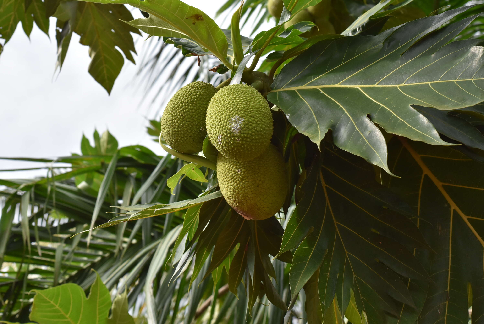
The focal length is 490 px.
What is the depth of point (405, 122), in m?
0.811
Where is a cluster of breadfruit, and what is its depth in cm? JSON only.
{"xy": [232, 143], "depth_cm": 88.3}
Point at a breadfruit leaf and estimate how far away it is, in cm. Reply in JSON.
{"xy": [154, 209], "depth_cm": 95.4}
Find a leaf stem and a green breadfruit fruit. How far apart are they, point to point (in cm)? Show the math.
Leaf stem: pixel (189, 157), depth ~ 101.6 cm
Green breadfruit fruit: pixel (239, 122), depth ~ 87.3 cm
Gap in the image plane ~ 12.1 cm
Depth gap = 101.6 - 87.3 = 14.3 cm
Distance = sqrt(gap in the image plane**2 + depth gap**2) = sqrt(12.1**2 + 14.3**2) = 18.7 cm
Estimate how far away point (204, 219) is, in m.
1.094
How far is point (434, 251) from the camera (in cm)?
97.5
